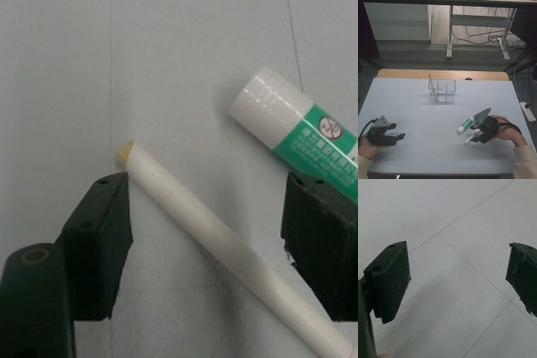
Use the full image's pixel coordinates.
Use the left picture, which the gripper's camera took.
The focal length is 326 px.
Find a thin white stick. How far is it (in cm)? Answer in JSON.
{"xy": [214, 230], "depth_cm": 13.1}
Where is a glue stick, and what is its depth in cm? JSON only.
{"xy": [342, 154], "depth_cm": 12.5}
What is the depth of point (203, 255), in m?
0.138
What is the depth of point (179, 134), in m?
0.150
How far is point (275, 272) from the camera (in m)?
0.130
